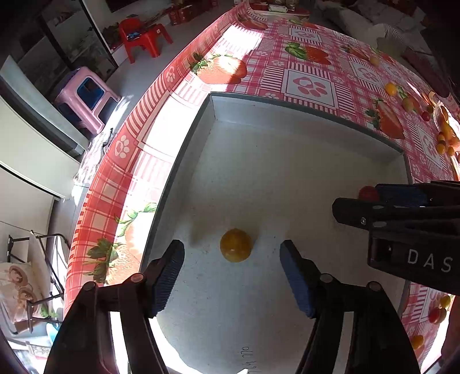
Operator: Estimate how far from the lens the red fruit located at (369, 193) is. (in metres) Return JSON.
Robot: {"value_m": 0.120}
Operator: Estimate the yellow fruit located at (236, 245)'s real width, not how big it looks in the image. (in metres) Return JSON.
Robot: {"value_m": 0.024}
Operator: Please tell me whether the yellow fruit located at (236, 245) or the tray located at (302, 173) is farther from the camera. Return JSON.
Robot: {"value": "tray"}
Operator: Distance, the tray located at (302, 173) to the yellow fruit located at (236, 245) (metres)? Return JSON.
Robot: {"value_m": 0.086}
